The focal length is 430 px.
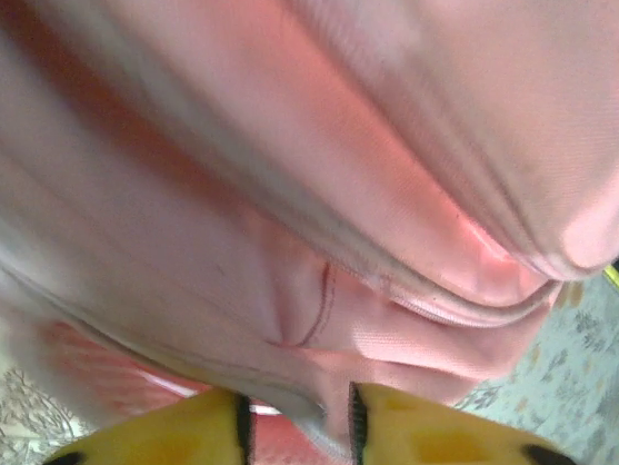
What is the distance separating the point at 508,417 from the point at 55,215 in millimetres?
403

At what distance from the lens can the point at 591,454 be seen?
1.728 ft

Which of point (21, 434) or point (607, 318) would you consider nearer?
point (21, 434)

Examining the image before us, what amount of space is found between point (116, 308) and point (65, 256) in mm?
15

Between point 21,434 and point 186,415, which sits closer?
point 186,415

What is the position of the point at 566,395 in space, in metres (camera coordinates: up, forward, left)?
(-0.170, 0.452, -0.267)

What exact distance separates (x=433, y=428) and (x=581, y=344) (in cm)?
48.0

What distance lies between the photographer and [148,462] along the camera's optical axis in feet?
0.21

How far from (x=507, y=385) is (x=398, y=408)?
0.34 meters

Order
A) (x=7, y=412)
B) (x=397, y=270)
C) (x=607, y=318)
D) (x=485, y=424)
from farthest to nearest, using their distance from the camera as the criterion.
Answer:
(x=607, y=318) → (x=7, y=412) → (x=397, y=270) → (x=485, y=424)

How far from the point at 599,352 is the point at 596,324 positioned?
4.4cm

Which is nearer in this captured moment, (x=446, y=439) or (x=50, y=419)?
(x=446, y=439)

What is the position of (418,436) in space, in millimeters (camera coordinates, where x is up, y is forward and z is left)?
(-33, 70, -18)

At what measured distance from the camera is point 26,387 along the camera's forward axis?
0.471 ft

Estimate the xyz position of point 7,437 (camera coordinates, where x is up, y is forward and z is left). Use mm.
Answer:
(-70, 141, 104)

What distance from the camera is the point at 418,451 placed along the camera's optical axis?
0.07m

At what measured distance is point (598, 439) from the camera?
53.5cm

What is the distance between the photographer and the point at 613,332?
52.0 cm

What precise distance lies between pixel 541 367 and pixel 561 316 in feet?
0.18

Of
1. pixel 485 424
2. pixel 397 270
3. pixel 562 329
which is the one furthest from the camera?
pixel 562 329

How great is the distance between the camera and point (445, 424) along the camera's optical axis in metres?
0.07

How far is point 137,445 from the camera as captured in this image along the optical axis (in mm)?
66

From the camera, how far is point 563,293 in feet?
1.36
